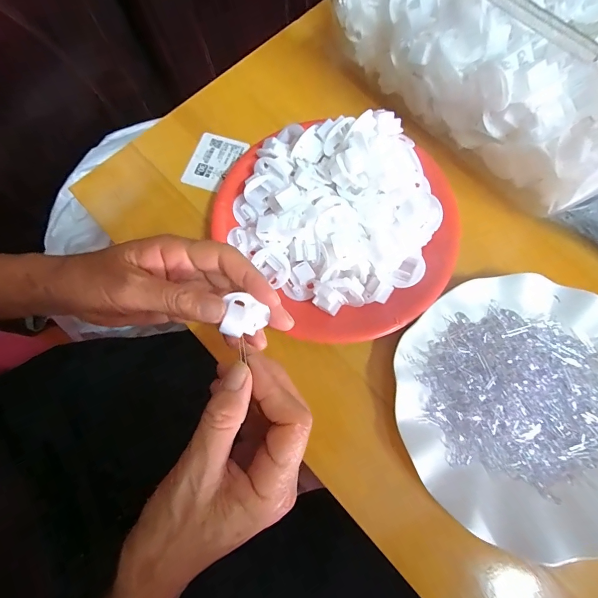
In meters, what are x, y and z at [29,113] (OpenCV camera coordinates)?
(-0.396, -0.272, 0.513)

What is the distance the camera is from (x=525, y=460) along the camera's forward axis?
0.244 meters

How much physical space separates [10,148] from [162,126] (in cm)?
37.4

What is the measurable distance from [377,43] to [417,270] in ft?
0.656

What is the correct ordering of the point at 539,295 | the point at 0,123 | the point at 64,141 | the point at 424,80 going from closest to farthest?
1. the point at 539,295
2. the point at 424,80
3. the point at 0,123
4. the point at 64,141

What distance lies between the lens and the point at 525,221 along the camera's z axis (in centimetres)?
30.8

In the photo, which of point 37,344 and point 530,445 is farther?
point 37,344

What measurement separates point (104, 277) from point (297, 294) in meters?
0.139

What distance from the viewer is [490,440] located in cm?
24.4

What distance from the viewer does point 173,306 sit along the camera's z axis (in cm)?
20.9

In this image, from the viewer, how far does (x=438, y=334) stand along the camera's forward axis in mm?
262

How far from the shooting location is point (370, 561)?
1.220ft

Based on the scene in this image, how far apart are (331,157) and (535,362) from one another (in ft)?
0.707

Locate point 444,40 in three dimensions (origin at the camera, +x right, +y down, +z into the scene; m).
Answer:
(0.112, -0.200, 0.271)

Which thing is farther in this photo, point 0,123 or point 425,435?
point 0,123

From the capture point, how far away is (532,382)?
0.241m

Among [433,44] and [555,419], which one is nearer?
[555,419]

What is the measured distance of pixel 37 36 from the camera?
0.418 metres

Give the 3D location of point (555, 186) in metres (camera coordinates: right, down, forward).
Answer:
(0.198, -0.087, 0.270)

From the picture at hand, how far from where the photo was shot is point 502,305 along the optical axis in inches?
10.59

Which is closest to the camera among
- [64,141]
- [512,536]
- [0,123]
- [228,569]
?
[512,536]

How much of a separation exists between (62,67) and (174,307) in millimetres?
474

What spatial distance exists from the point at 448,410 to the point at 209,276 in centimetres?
19.1
